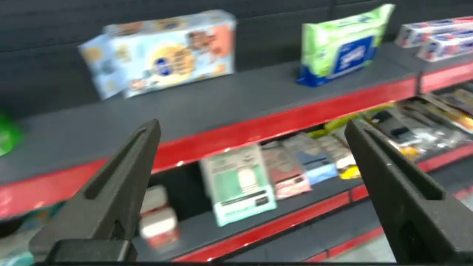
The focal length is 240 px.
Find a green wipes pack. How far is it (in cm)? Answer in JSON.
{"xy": [341, 41], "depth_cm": 40.9}
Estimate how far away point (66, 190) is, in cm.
34.9
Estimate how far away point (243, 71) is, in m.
0.521
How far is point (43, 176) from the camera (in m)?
0.332
